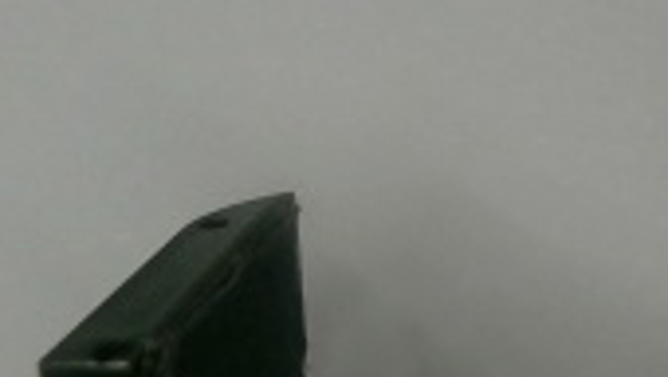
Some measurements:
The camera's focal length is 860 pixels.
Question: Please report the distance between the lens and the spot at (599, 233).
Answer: 0.153 m

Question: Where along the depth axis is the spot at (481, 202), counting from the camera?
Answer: 0.158 m

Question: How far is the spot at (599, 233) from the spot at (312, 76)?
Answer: 0.065 m

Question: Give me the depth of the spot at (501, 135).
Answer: 0.165 m

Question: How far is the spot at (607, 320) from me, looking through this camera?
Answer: 0.145 m

